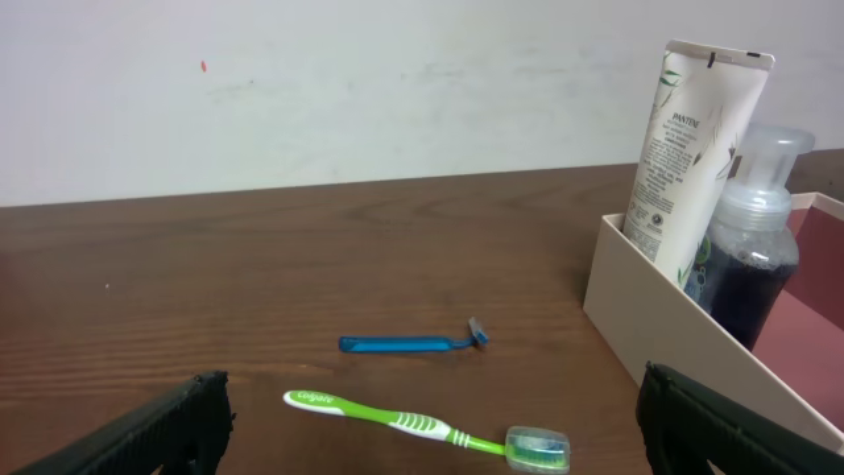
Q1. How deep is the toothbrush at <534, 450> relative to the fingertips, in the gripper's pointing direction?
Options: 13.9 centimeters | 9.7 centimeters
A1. 9.7 centimeters

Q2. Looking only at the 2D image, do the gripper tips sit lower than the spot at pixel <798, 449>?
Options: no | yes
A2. no

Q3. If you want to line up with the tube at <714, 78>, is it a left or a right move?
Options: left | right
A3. right

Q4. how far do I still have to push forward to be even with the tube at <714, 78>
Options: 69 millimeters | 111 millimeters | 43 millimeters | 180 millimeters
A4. 180 millimeters

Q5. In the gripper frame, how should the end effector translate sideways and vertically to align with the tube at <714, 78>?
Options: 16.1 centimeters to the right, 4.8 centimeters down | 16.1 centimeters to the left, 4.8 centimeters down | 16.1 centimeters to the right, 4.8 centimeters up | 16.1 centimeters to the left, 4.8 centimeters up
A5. 16.1 centimeters to the right, 4.8 centimeters up

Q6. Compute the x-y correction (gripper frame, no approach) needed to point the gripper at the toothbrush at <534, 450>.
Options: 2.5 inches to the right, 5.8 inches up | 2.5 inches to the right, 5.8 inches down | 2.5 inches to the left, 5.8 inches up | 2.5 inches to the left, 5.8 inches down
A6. 2.5 inches to the right, 5.8 inches down

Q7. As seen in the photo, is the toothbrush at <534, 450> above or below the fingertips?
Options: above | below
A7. below

